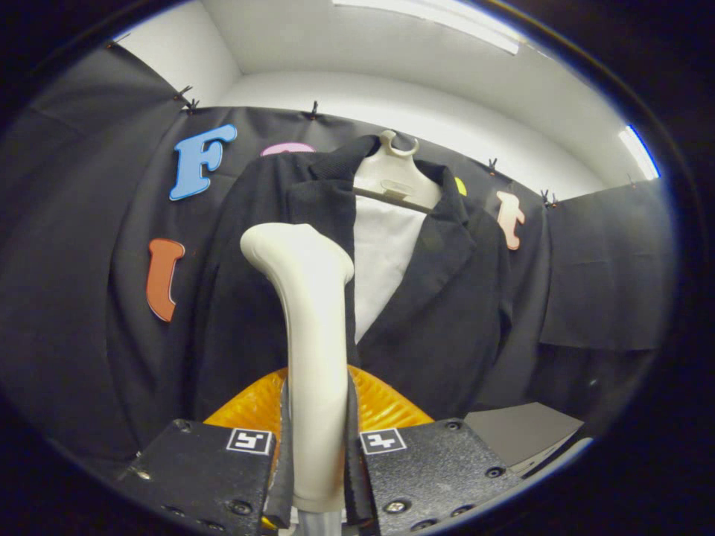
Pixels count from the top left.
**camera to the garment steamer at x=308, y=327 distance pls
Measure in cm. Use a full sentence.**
In this image, the depth of the garment steamer at x=308, y=327 is roughly 11.4 centimetres.

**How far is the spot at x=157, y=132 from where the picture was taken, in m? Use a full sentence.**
From the viewpoint of this photo, the spot at x=157, y=132 is 0.505 metres away.

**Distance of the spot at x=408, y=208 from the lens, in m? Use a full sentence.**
The spot at x=408, y=208 sits 0.278 metres from the camera.

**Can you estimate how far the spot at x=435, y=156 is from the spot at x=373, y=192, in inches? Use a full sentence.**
The vector from the spot at x=373, y=192 to the spot at x=435, y=156 has a length of 29.3 inches.

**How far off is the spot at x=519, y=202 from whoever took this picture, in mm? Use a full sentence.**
In this image, the depth of the spot at x=519, y=202 is roughly 890 millimetres.

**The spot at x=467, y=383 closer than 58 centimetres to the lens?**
Yes.

